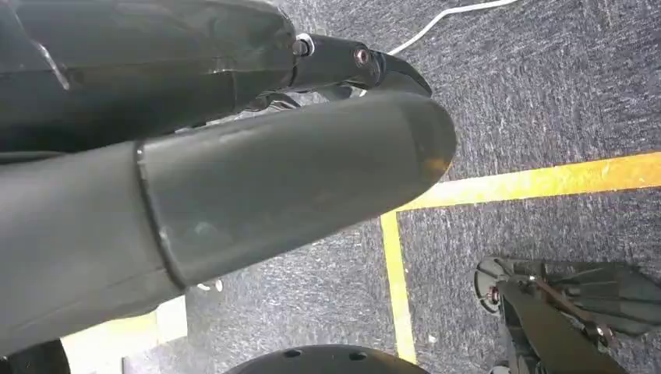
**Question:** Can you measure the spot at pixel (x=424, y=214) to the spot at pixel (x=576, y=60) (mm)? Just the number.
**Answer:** 361

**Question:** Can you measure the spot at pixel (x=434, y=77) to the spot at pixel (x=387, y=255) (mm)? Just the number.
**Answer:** 393

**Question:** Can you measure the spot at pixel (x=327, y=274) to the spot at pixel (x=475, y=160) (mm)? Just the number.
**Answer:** 497

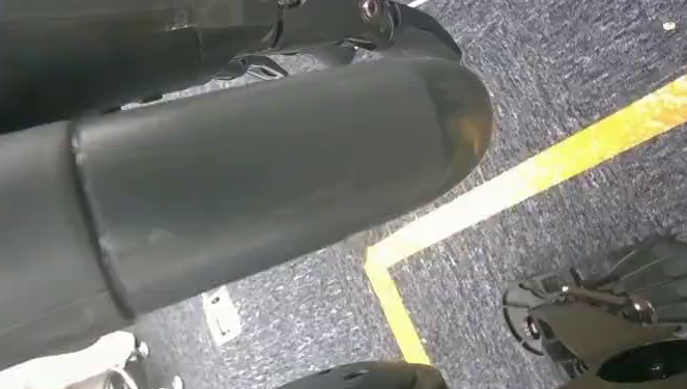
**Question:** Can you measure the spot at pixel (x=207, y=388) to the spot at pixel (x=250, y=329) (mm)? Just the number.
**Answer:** 277

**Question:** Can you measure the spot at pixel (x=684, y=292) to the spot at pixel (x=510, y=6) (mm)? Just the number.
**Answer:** 405

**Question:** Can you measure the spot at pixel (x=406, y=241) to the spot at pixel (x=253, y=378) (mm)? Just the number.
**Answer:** 553

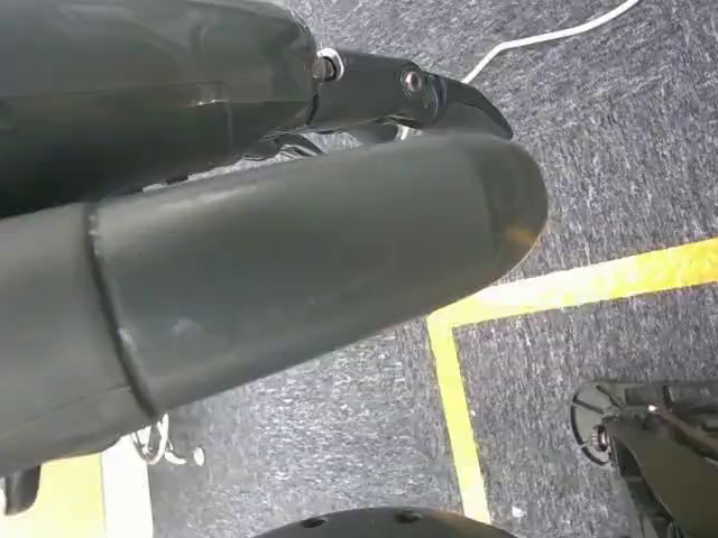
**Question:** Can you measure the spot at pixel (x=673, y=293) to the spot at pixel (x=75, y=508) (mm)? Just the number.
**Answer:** 1730

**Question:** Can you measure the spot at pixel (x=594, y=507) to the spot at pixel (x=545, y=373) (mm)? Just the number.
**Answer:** 171

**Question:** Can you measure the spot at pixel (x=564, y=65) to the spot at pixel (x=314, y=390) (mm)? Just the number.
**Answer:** 720

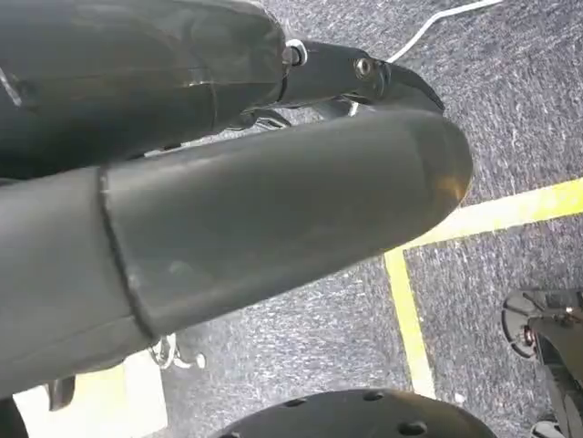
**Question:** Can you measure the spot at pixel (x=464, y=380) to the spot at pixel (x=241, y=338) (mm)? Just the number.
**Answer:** 697

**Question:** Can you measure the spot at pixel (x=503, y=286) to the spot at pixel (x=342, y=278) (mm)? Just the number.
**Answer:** 344

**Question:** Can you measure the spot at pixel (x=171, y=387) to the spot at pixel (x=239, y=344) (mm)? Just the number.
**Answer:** 591

